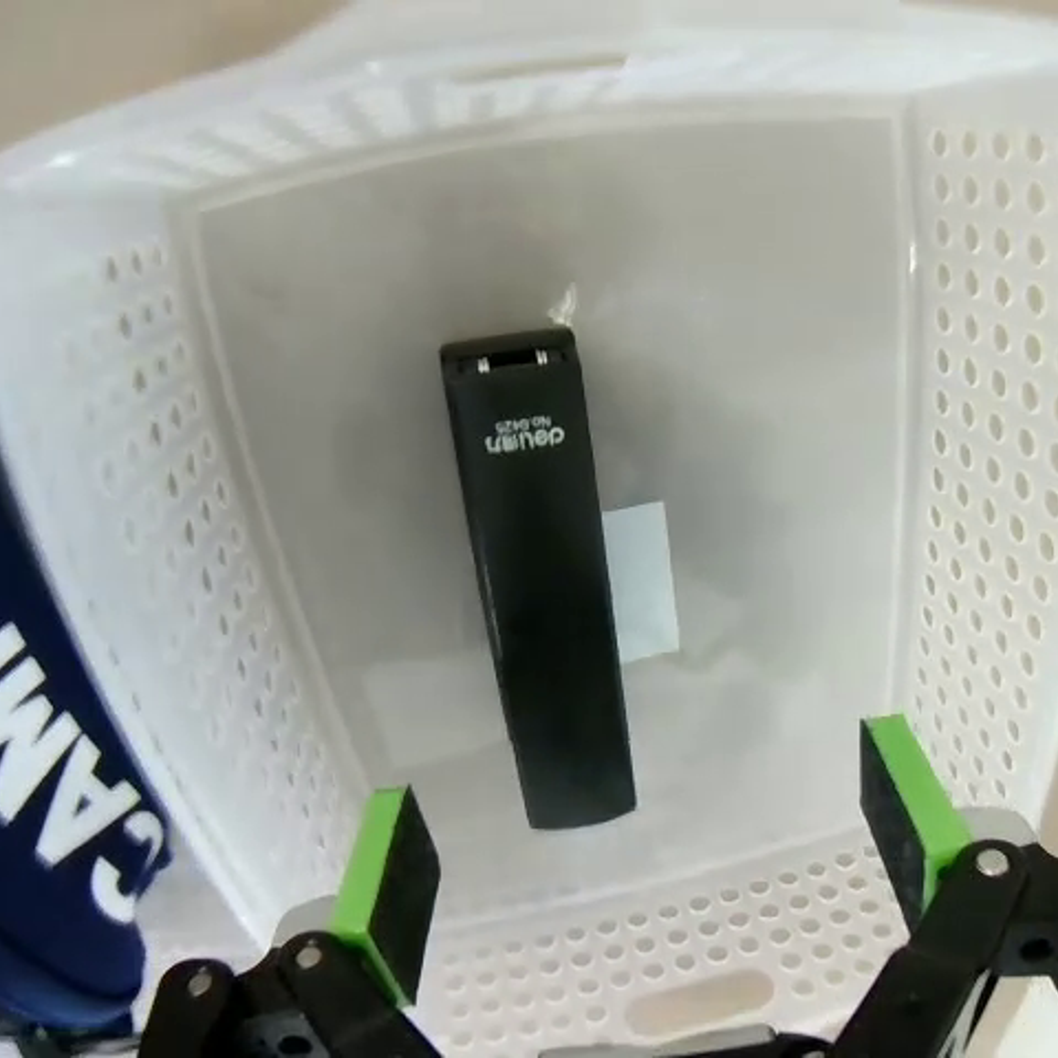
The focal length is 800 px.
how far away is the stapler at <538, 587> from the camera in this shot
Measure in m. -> 0.191 meters.
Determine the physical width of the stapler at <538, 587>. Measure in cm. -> 3.1 centimeters or so.
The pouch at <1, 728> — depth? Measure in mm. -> It's roughly 167 millimeters from the lens.
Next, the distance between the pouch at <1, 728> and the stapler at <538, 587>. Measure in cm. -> About 15.2 centimeters.
